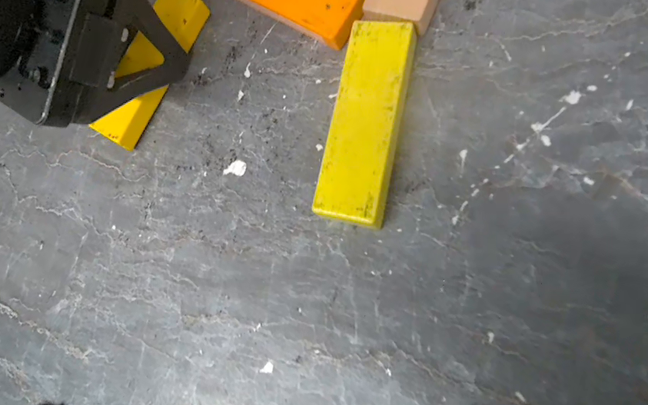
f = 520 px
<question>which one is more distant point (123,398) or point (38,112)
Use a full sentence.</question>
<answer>As for point (123,398) and point (38,112), the farther away is point (123,398).</answer>
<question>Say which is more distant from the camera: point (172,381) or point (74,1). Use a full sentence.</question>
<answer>Depth comparison of point (172,381) and point (74,1): the farther is point (172,381).</answer>
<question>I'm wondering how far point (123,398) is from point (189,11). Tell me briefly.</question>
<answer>Point (189,11) and point (123,398) are 19.3 centimeters apart.</answer>
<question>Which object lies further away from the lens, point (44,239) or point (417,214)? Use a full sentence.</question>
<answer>Of point (44,239) and point (417,214), the one with the larger depth is point (44,239).</answer>
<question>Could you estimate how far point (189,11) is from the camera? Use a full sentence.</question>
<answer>The distance from the camera to point (189,11) comes out to 27.9 centimeters.</answer>
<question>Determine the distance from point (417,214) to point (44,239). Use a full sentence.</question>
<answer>A string stretched from point (417,214) to point (44,239) would measure 21.5 centimeters.</answer>
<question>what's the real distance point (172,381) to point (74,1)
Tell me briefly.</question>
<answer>The straight-line distance between point (172,381) and point (74,1) is 16.7 centimeters.</answer>
